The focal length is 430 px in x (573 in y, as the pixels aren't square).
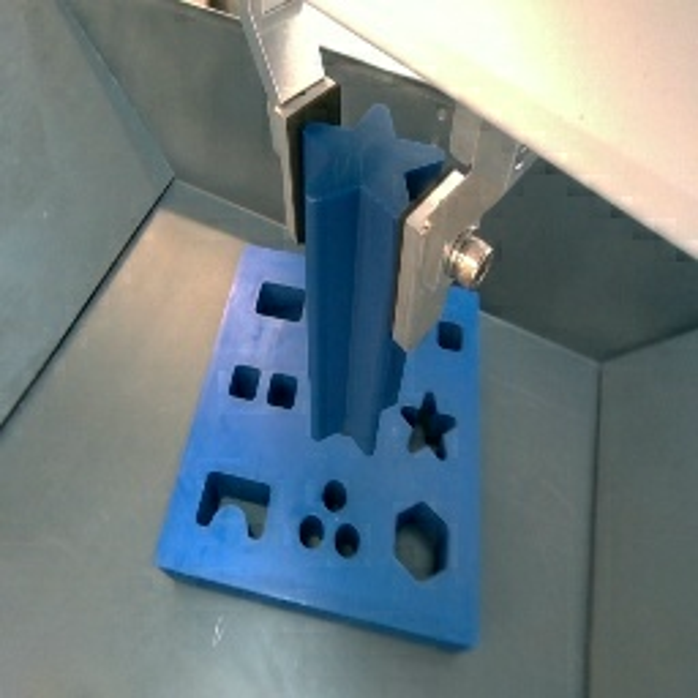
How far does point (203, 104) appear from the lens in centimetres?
45.8

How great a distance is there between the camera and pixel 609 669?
1.021 ft

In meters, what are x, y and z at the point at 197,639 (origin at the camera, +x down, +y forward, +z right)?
(0.168, 0.325, -0.110)

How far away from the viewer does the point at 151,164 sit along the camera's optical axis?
502mm

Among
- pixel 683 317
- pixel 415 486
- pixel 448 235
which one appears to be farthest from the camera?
pixel 683 317

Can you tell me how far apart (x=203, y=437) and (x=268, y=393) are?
0.06 metres

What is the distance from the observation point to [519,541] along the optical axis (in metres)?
0.36

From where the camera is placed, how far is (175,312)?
0.44m

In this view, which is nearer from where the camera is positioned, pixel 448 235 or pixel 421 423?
pixel 448 235

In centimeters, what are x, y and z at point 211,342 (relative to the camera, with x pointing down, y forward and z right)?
(-0.5, 43.0, -13.1)

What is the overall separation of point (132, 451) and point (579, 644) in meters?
0.39

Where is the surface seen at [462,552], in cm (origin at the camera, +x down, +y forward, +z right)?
(11.1, 30.9, 8.8)

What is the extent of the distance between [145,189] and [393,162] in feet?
1.50

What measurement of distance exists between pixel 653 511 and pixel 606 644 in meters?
0.09

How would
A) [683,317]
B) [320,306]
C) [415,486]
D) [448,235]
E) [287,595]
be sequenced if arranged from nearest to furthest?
1. [448,235]
2. [320,306]
3. [287,595]
4. [415,486]
5. [683,317]

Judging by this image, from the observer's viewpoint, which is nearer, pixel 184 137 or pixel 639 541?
pixel 639 541

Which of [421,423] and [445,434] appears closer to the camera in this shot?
[445,434]

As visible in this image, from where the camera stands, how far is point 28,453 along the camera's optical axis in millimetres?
377

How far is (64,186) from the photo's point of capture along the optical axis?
43.5cm

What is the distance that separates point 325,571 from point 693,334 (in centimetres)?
35.1

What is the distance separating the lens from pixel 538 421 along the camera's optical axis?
408mm

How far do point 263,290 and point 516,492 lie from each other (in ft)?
0.89

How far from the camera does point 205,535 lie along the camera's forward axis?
0.31 meters
